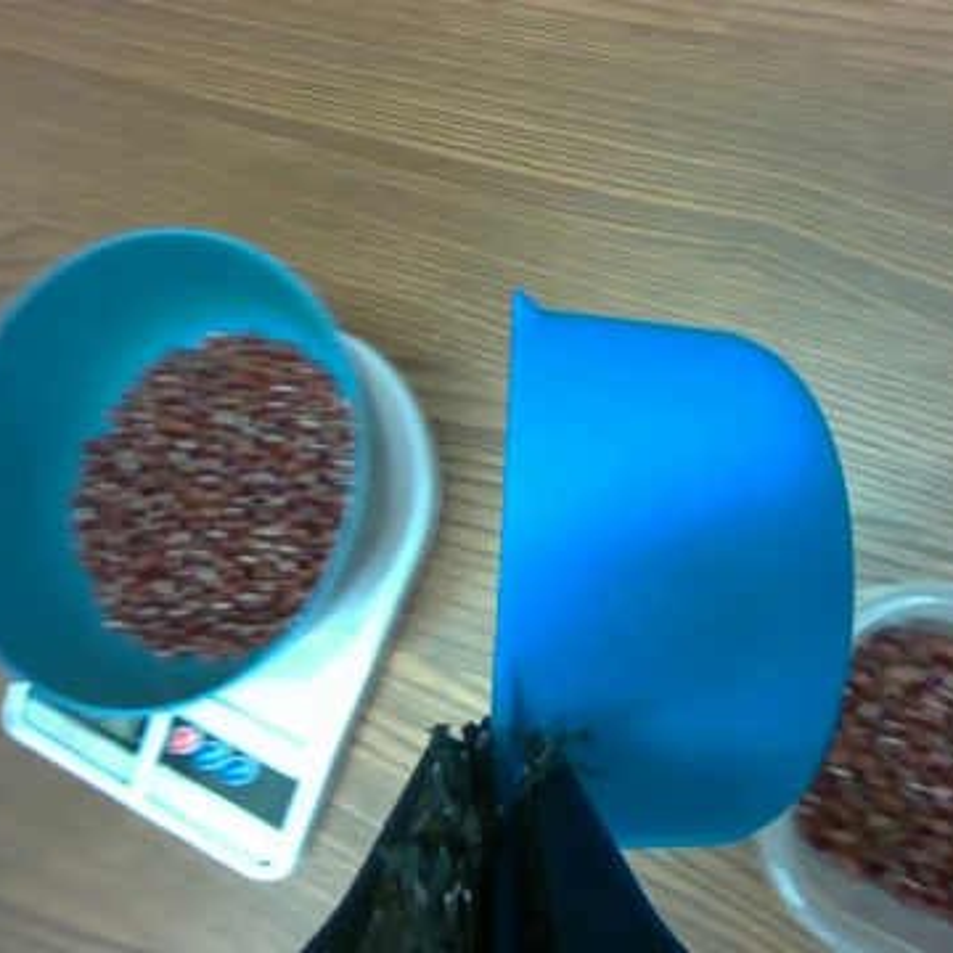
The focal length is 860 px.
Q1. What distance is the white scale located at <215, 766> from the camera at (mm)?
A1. roughly 358 millimetres

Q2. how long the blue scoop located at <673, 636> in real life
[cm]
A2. roughly 7.1 centimetres

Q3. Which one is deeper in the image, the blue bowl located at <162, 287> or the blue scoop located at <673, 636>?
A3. the blue bowl

